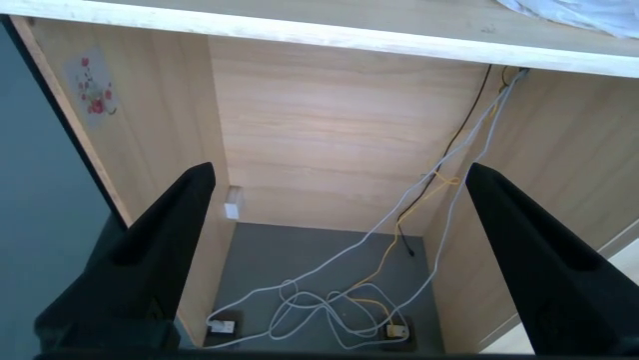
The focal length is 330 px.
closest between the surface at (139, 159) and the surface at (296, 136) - the surface at (139, 159)
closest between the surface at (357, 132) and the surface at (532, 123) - the surface at (532, 123)
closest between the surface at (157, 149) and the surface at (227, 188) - the surface at (157, 149)
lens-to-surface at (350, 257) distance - 125.1 centimeters
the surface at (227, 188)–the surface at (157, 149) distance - 53.6 centimeters
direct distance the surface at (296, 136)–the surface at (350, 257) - 50.8 centimeters
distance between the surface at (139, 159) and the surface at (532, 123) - 79.1 centimeters
